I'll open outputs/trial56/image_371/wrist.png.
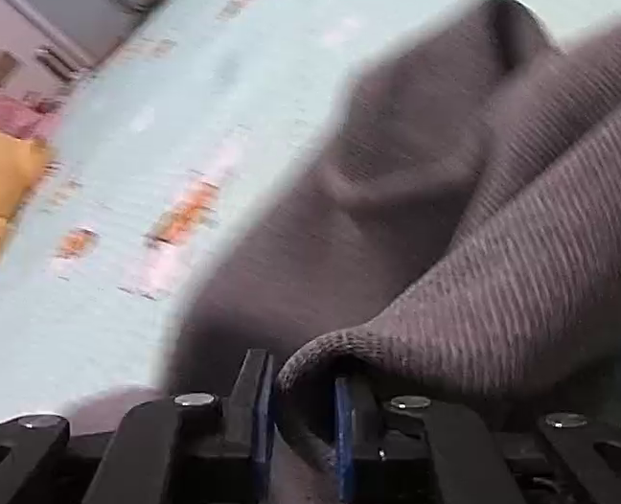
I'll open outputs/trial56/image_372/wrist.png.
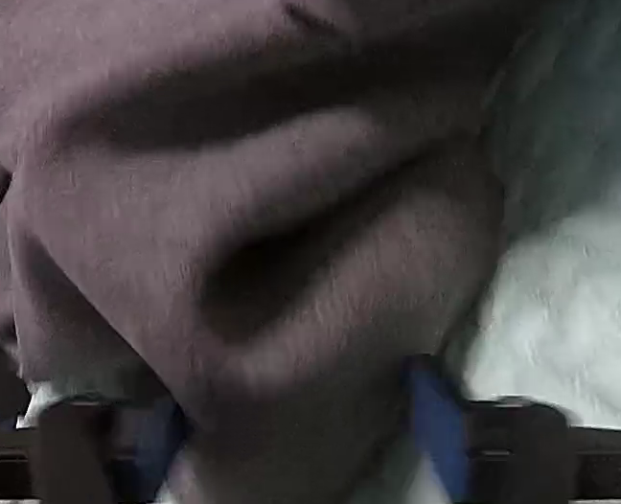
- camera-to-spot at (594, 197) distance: 169 mm
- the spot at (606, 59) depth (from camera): 182 mm
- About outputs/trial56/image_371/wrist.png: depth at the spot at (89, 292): 764 mm
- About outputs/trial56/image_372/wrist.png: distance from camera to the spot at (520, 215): 182 mm
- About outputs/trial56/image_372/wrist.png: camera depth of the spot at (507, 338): 170 mm
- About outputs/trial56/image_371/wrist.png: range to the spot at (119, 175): 976 mm
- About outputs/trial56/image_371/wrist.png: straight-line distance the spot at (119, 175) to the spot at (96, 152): 262 mm
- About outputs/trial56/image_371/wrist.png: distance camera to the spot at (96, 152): 1206 mm
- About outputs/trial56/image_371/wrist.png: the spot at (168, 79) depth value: 1126 mm
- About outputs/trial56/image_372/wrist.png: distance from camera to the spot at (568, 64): 191 mm
